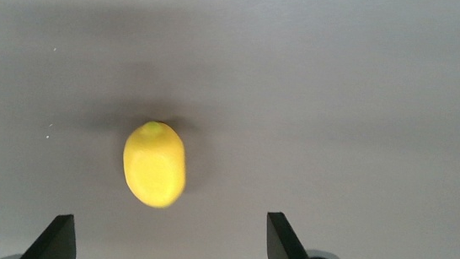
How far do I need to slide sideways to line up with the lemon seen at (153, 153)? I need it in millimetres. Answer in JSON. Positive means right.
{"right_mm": -24}

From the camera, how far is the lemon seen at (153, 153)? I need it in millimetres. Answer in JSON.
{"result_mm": 303}

